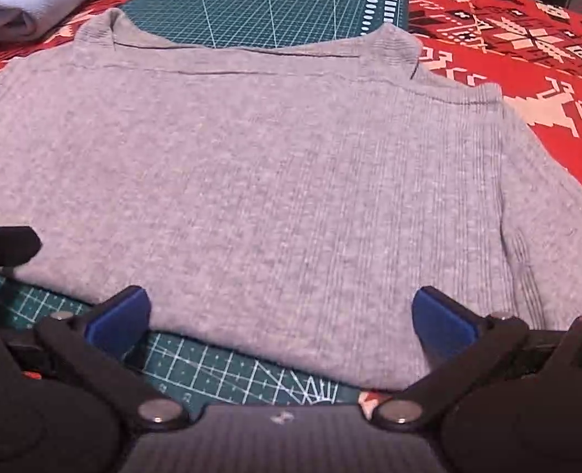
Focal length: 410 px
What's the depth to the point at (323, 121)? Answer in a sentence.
From the lens, the point at (323, 121) is about 22.1 centimetres away.
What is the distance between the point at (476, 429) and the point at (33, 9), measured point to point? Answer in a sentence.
A straight line from the point at (476, 429) to the point at (33, 9) would be 44.7 centimetres long.
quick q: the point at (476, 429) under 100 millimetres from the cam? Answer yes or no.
yes
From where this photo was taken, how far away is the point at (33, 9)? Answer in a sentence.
The range from the camera to the point at (33, 9) is 29.7 centimetres.
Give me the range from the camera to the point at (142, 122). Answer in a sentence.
The distance between the lens and the point at (142, 122) is 22.5 centimetres.
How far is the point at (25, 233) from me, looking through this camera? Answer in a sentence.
Measured from the camera, the point at (25, 233) is 16.3 centimetres away.
